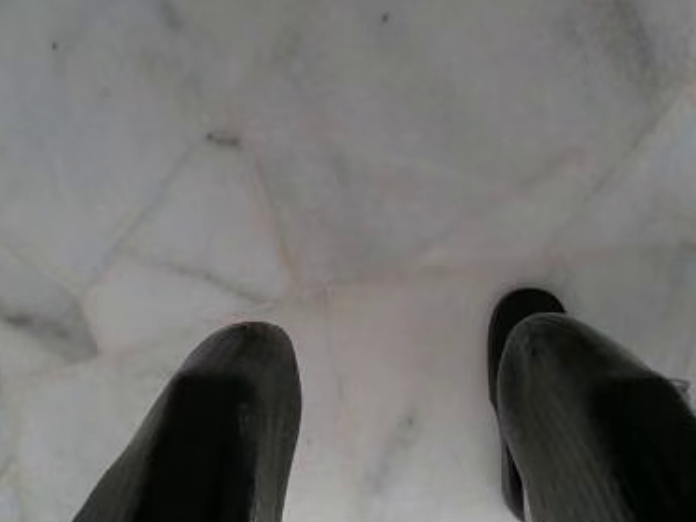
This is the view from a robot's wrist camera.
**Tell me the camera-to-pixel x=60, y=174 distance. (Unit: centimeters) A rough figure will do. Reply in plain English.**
The z-distance from the camera to pixel x=60, y=174 is 74cm.

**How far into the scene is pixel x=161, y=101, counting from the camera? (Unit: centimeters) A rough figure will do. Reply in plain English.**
Pixel x=161, y=101 appears at a camera distance of 73cm.

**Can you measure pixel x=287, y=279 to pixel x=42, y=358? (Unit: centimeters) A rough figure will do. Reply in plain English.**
The distance separating pixel x=287, y=279 and pixel x=42, y=358 is roughly 25cm.

